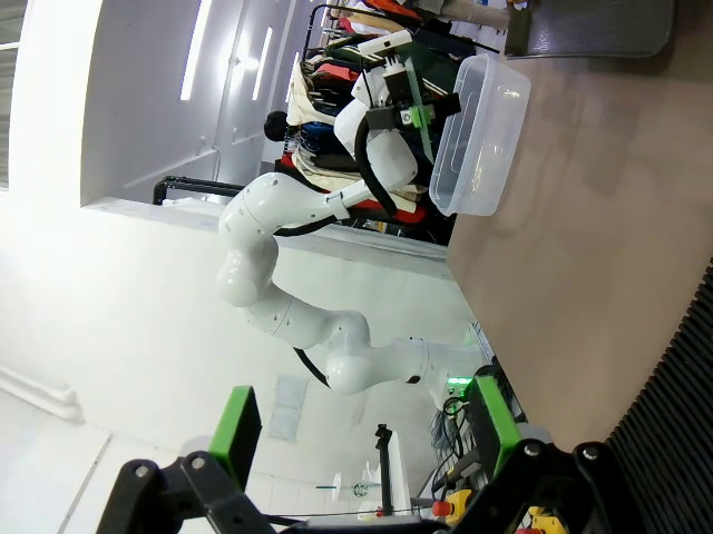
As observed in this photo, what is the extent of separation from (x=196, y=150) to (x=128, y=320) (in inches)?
79.85

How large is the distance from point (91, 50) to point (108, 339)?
1750 mm

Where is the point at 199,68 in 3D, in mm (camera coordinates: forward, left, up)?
(3012, 1381, 1830)

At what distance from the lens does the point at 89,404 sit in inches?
97.89

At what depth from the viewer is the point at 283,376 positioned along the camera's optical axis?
2.318 meters

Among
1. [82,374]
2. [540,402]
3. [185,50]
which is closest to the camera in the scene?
[540,402]

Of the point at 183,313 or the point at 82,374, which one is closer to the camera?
the point at 183,313

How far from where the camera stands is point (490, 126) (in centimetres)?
66.4

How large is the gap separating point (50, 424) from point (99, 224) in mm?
1855

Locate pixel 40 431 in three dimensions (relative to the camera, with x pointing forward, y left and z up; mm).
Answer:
(2295, 2504, -1220)

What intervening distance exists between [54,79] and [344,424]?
8.954ft

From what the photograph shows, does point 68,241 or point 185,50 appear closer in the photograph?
point 68,241

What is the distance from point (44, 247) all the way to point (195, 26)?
6.726ft

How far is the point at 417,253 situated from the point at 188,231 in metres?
1.278

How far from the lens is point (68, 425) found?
2.478 meters

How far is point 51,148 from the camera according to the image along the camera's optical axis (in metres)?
1.714

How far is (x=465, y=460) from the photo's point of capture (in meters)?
0.860

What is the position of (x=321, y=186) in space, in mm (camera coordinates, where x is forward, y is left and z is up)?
(2044, 187, 470)

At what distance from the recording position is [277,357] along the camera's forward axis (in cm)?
225.4

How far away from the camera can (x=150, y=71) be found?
222.3 centimetres

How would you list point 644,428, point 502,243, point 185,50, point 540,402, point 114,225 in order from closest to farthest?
1. point 644,428
2. point 540,402
3. point 502,243
4. point 114,225
5. point 185,50

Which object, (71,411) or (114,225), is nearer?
(114,225)

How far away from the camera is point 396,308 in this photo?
2139mm
